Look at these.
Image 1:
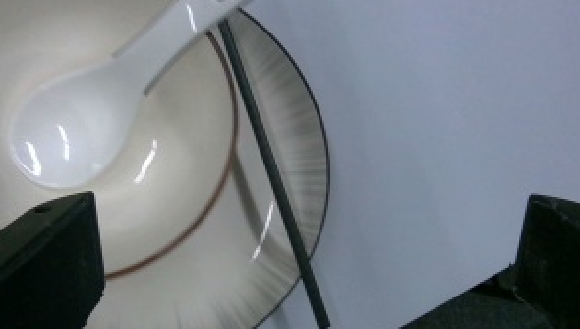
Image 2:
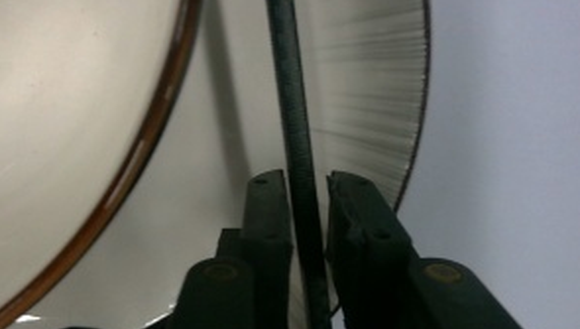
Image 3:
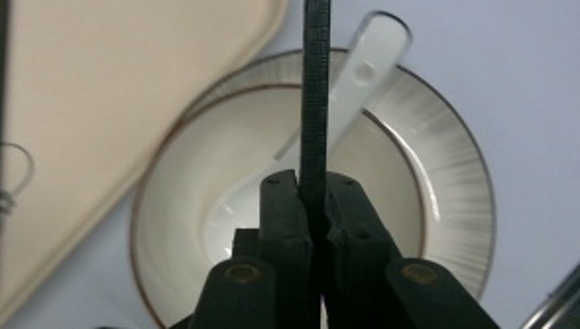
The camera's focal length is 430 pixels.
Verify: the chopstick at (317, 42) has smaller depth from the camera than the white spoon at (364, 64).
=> yes
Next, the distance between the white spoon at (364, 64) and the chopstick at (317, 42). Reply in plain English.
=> I get 6.9 centimeters.
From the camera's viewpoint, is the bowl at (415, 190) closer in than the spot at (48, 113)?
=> yes
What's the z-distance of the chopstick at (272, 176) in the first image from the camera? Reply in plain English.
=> The camera is 20.9 centimeters from the chopstick at (272, 176) in the first image.
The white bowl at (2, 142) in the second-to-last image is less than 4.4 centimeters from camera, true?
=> no
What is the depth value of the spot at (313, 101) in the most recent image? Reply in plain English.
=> Somewhere near 8.7 centimeters.
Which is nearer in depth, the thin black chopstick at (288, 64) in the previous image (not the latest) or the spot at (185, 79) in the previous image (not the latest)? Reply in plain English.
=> I'd say the thin black chopstick at (288, 64) in the previous image (not the latest).
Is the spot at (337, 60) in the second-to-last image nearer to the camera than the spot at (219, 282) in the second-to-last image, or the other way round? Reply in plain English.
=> Pretty sure it's the spot at (219, 282) in the second-to-last image.
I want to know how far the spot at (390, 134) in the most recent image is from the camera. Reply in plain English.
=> Around 16.4 centimeters.
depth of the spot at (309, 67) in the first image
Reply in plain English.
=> The spot at (309, 67) in the first image sits about 24.4 centimeters away.
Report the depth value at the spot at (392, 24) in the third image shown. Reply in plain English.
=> It's 14.6 centimeters away.
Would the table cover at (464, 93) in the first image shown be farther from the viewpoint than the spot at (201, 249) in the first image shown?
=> yes
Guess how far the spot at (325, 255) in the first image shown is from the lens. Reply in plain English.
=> It's roughly 24.8 centimeters from the lens.
